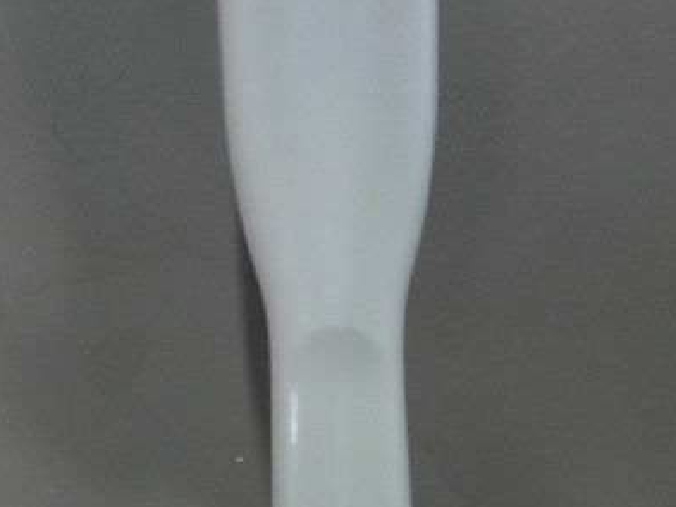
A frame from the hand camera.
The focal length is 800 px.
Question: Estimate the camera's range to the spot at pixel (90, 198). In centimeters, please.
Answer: ~21.1 centimeters.

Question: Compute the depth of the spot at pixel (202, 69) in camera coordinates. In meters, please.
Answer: ~0.213 meters.

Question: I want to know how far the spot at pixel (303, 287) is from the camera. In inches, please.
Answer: ~5.3 inches.

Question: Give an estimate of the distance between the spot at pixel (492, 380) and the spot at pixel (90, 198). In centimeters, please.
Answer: ~11.9 centimeters.

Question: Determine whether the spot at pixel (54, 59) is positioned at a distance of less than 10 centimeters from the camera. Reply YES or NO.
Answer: NO.

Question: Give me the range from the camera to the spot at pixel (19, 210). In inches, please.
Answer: ~8.3 inches.

